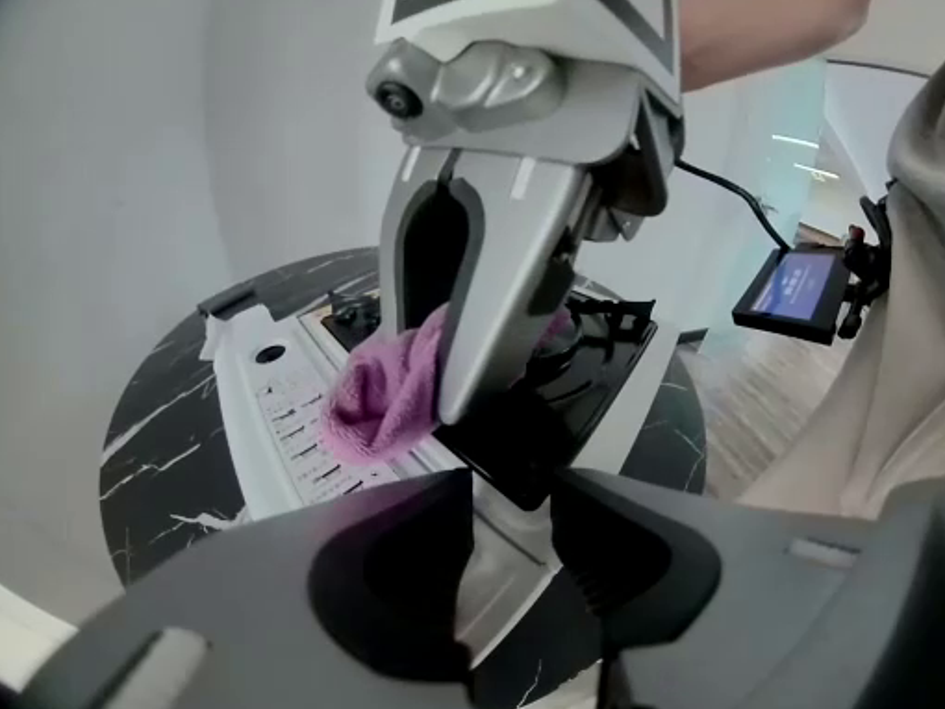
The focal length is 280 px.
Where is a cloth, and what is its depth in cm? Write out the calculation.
Pixel: (382, 410)
Edge pixels: (341, 379), (434, 388)
Size in pixels = √((434 - 341)² + (388 - 379)²) = 93 px
Actual size ≈ 3.8 cm
Depth = focal length × actual size / size in pixels = 280 × 3.8 / 93 = 11.4 cm
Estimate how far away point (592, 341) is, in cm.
21.8
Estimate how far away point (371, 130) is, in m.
0.679
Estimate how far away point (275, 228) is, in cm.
73.2
